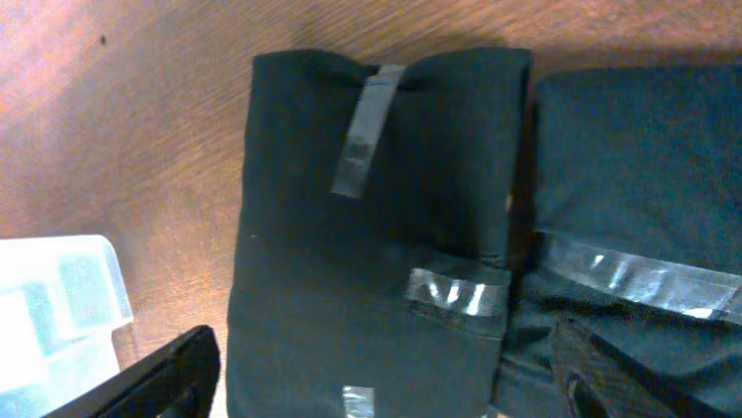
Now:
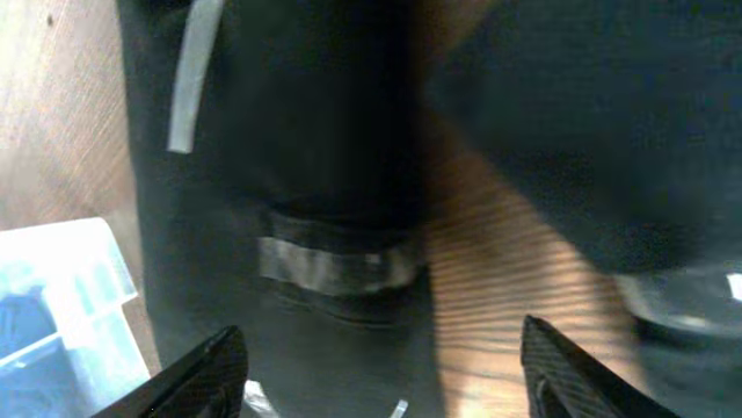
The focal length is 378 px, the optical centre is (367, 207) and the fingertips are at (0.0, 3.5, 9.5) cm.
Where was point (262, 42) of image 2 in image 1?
[432, 127]
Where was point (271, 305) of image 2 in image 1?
[406, 321]
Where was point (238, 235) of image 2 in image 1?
[393, 266]
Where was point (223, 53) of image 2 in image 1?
[391, 128]
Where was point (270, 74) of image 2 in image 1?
[439, 154]
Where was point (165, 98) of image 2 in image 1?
[327, 151]
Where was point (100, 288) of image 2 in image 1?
[92, 306]
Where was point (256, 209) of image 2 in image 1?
[415, 247]
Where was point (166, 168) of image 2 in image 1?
[320, 206]
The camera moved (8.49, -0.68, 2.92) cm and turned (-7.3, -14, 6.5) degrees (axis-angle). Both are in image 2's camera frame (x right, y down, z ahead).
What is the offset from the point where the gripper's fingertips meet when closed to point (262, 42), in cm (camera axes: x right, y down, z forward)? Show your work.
In image 1: (432, 127)
Lens distortion: small
Corrected for the turn = (432, 127) rotated by (7.3, 14, -6.5) degrees = (524, 53)
Shift in x = 524 - 262 = 262 px
Pixels from centre = 524 - 367 = 157 px
Depth = (focal length * move right - pixels from centre * move ahead) / shift = (378 * 8.49 - 157 * 2.92) / 262 = (3209.22 - 458.44) / 262 = 2750.78 / 262 = 10.5 cm
Right of the camera = (x - centre x) * depth / focal length = (262 - 367) * 10.5 / 378 = -2.9 cm
Down from the camera = (y - centre y) * depth / focal length = (42 - 207) * 10.5 / 378 = -4.6 cm
Offset = (right, down, depth) - fingertips = (-2.9, -4.6, 10.5) - (0.0, 3.5, 9.5) = (-2.9, -8.1, 1.0) cm
Between the fingers? no
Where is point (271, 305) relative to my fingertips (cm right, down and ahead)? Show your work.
In image 1: (406, 321)
Lens distortion: small
Corrected for the turn = (406, 321) rotated by (7.3, 14, -6.5) degrees = (512, 265)
Shift in x = 512 - 271 = 241 px
Pixels from centre = 512 - 367 = 145 px
Depth = (focal length * move right - pixels from centre * move ahead) / shift = (378 * 8.49 - 145 * 2.92) / 241 = (3209.22 - 423.4) / 241 = 2785.82 / 241 = 11.6 cm
Right of the camera = (x - centre x) * depth / focal length = (271 - 367) * 11.6 / 378 = -2.9 cm
Down from the camera = (y - centre y) * depth / focal length = (305 - 207) * 11.6 / 378 = 3.0 cm
Offset = (right, down, depth) - fingertips = (-2.9, 3.0, 11.6) - (0.0, 3.5, 9.5) = (-2.9, -0.5, 2.1) cm
Between the fingers? no
